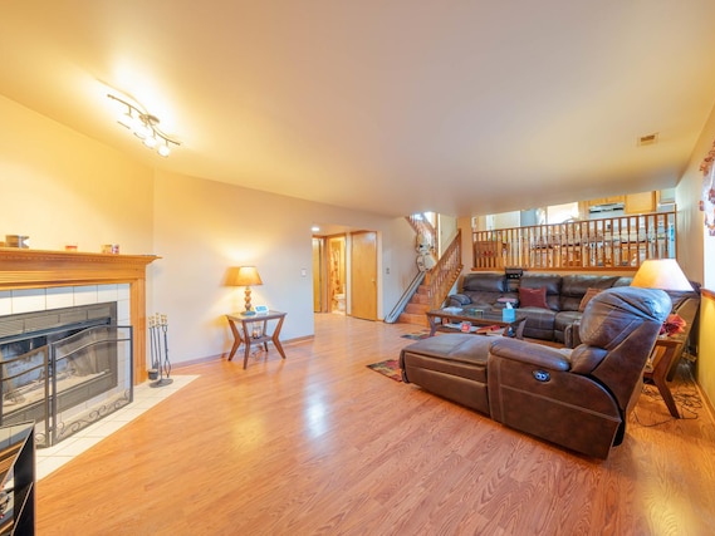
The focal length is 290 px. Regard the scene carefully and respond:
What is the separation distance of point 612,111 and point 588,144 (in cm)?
68

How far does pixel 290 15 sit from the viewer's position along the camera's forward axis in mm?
1329

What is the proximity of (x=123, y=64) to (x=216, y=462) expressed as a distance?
95.4 inches

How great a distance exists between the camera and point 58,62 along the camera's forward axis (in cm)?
166

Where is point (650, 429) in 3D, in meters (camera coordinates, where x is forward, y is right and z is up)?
(2.08, 2.10, -1.17)

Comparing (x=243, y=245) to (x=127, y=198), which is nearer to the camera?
(x=127, y=198)

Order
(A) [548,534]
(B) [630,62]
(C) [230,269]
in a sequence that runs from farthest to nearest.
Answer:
(C) [230,269], (B) [630,62], (A) [548,534]

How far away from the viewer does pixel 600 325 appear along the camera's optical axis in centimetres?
174

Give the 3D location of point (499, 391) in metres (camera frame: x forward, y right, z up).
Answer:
(2.11, 1.03, -0.90)

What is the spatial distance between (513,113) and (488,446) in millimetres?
2373

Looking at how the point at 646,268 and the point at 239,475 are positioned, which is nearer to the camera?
the point at 239,475

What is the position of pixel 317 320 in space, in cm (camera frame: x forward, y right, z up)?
(663, -93, -121)

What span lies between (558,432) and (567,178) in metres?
3.31

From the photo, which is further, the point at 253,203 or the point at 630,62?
the point at 253,203

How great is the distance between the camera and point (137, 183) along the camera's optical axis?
3.10 meters

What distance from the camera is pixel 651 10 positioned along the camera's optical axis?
130 centimetres

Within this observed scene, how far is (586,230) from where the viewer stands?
5.29 meters

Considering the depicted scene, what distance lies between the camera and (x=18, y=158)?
2.14 metres

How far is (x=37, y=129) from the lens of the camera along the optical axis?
7.35 feet

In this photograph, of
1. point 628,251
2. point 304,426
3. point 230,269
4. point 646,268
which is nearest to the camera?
point 304,426

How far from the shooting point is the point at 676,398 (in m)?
2.51

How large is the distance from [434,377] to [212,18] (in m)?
2.81

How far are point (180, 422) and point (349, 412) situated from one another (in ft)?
4.39
